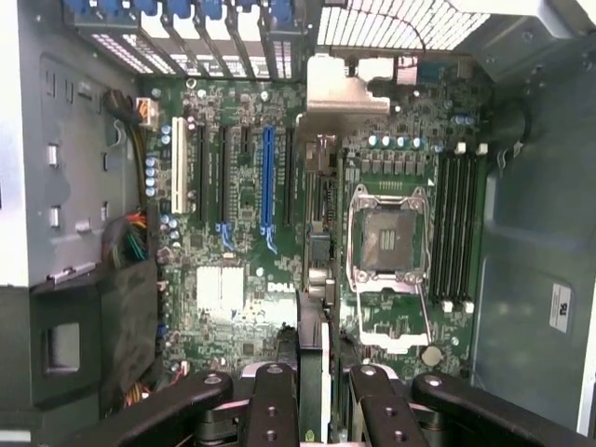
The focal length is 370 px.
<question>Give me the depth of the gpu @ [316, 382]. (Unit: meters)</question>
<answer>0.125 meters</answer>
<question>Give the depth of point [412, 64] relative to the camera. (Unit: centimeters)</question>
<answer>30.8 centimeters</answer>
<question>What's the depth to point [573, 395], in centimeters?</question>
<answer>22.2 centimeters</answer>
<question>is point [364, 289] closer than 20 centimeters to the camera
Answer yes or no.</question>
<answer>No</answer>
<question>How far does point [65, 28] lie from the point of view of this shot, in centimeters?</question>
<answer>23.1 centimeters</answer>
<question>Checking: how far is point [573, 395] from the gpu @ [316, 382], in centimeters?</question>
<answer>19.6 centimeters</answer>
